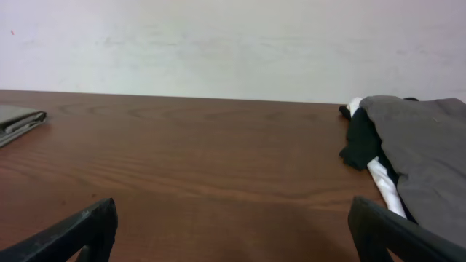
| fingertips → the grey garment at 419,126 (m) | 0.42 |
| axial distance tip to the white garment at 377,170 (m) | 0.22 |
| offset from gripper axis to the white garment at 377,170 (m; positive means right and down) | [0.22, 0.13] |
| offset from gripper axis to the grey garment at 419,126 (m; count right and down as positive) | [0.31, 0.08] |
